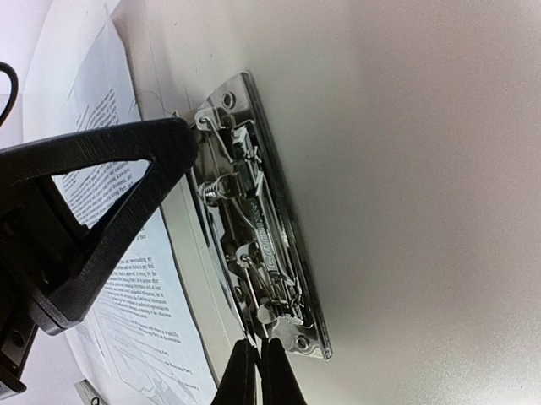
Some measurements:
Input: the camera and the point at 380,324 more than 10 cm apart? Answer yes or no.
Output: no
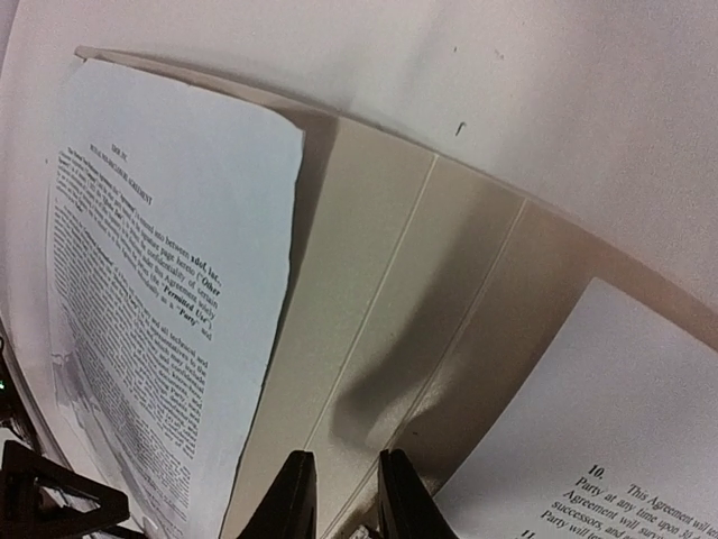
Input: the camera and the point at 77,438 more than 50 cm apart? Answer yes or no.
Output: no
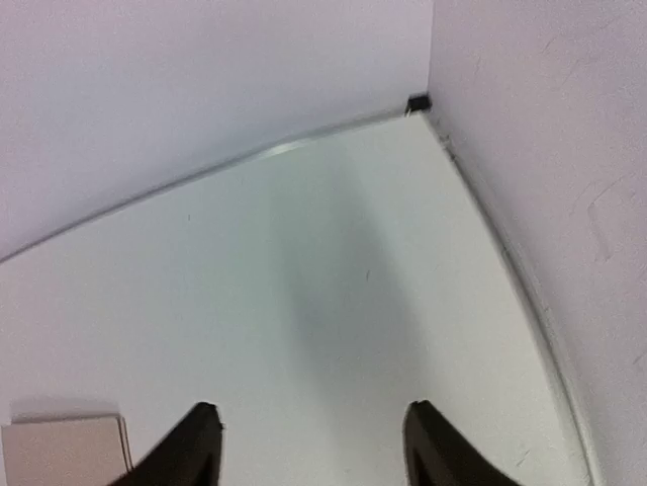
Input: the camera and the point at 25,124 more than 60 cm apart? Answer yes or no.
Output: no
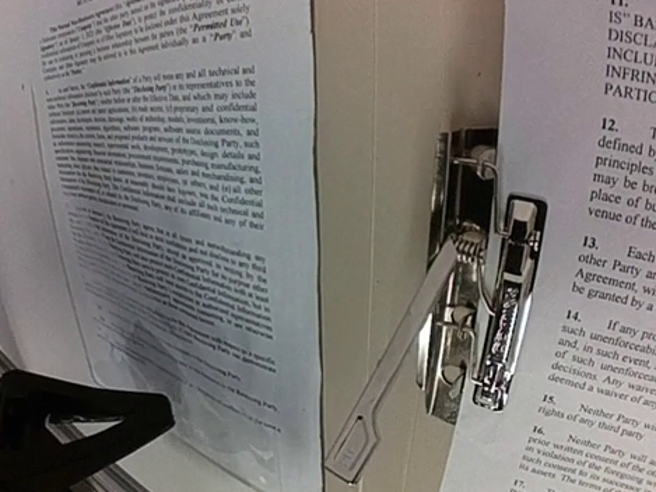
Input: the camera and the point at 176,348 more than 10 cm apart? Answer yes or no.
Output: yes
